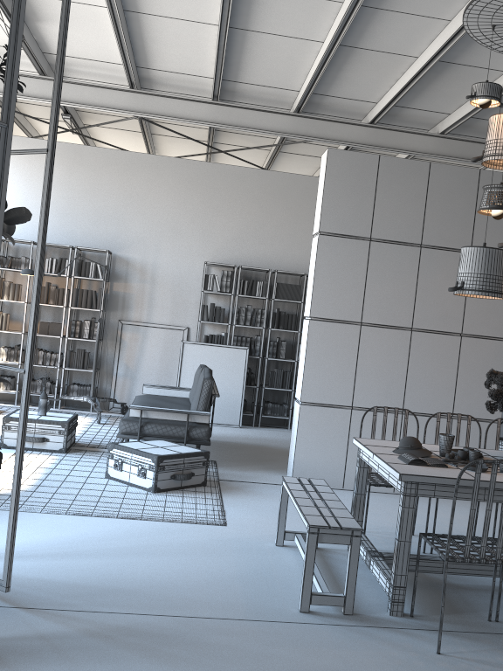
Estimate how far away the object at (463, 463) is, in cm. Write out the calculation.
Opposite edges: (430, 461), (494, 462)
Actual span: about 39.7 cm
Span in pixels = sqrt((494 - 430)^2 + (462 - 461)^2) = 64 px
Focal length: about 770 px
Distance from the camera = focal length * actual span / span in pixels = 770 * 39.7 / 64 = 477.6 cm
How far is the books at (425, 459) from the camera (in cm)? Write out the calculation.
Opposite edges: (398, 458), (444, 461)
Actual span: about 27.9 cm
Span in pixels = sqrt((444 - 398)^2 + (461 - 458)^2) = 46 px
Distance from the camera = focal length * actual span / span in pixels = 770 * 27.9 / 46 = 467.0 cm
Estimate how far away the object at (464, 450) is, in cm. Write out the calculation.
Opposite edges: (449, 453), (483, 455)
Actual span: about 22.4 cm
Span in pixels = sqrt((483 - 449)^2 + (455 - 453)^2) = 34 px
Distance from the camera = focal length * actual span / span in pixels = 770 * 22.4 / 34 = 507.3 cm
